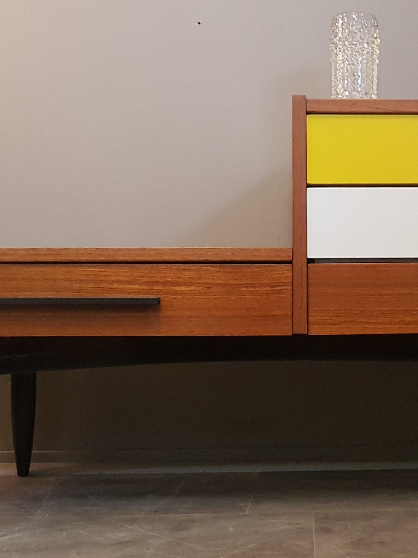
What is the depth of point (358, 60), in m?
1.211
